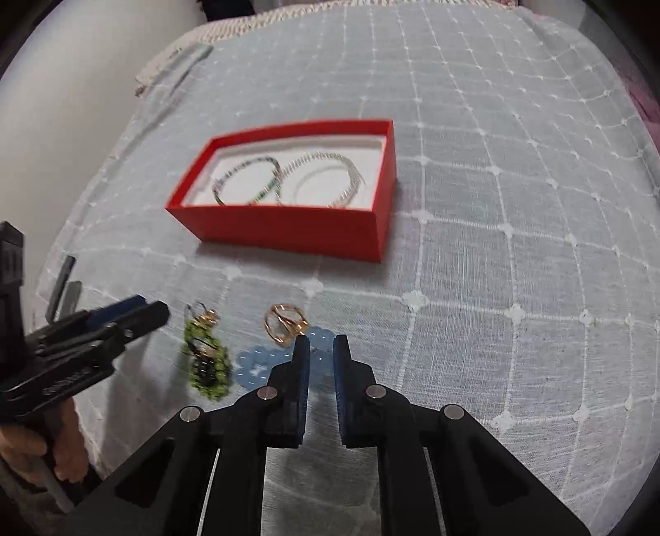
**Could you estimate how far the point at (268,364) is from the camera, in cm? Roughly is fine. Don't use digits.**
fifteen centimetres

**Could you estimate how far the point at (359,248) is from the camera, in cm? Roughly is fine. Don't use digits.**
seventeen centimetres

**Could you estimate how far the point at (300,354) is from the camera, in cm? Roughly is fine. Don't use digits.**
ten centimetres

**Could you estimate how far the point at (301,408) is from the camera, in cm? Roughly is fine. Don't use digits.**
eight centimetres

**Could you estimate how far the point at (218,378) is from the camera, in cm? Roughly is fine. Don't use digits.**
sixteen centimetres

